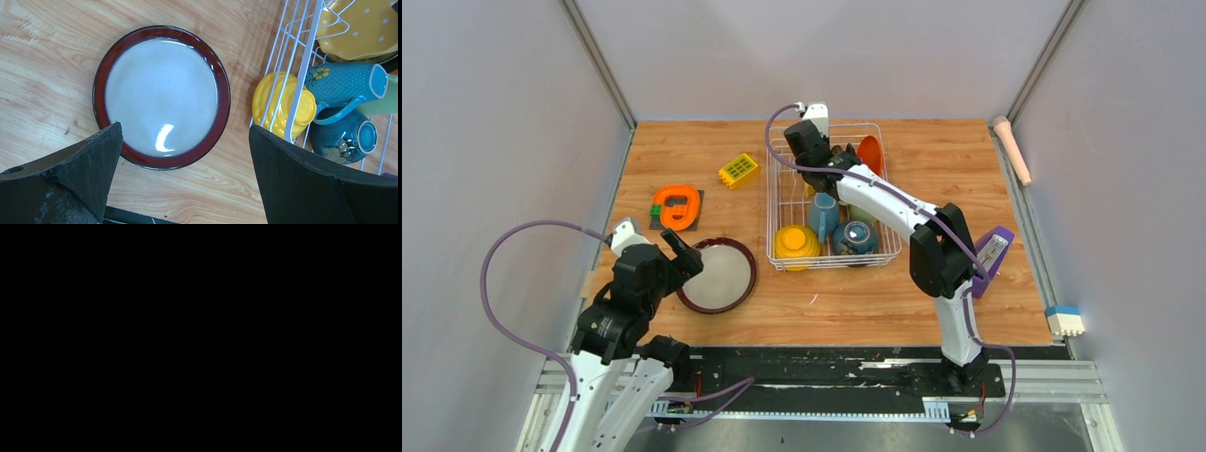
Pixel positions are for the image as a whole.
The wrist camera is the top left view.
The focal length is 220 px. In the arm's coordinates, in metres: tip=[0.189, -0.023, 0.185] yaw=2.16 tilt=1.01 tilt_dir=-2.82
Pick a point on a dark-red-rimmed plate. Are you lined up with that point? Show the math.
Dark-red-rimmed plate: at (161, 95)
Going straight down, the gripper lands at: (135, 122)
Offset right in the picture ≈ 0.036 m
Offset up in the picture ≈ 0.039 m
Picture right, in the arm's axes = (cos(yaw), sin(yaw)) = (cos(2.16), sin(2.16)) = (-0.556, 0.831)
Picture up, in the arm's axes = (-sin(yaw), cos(yaw)) = (-0.831, -0.556)
Move = offset right * picture right + offset up * picture up = 0.036 * (-0.556, 0.831) + 0.039 * (-0.831, -0.556) = (-0.052, 0.008) m
Goal = tip + move = (0.189, -0.023) + (-0.052, 0.008) = (0.137, -0.015) m
Distance to move = sqrt((-0.052)^2 + 0.008^2) = 0.053 m
Lined up (within 0.02 m)? 0.053 >= 0.02, so no
